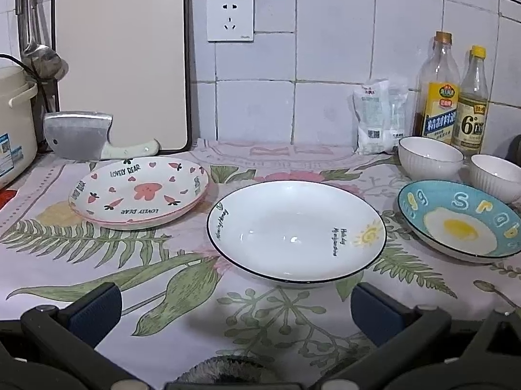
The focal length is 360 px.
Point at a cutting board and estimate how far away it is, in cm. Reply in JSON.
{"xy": [123, 60], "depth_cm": 60.7}
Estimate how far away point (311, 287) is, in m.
0.349
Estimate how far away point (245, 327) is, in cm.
31.3
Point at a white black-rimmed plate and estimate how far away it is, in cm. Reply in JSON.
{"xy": [296, 232], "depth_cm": 42.3}
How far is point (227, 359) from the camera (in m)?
0.293
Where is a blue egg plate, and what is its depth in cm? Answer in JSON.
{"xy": [463, 220], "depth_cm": 43.3}
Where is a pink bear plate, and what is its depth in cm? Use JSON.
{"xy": [140, 192], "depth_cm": 52.4}
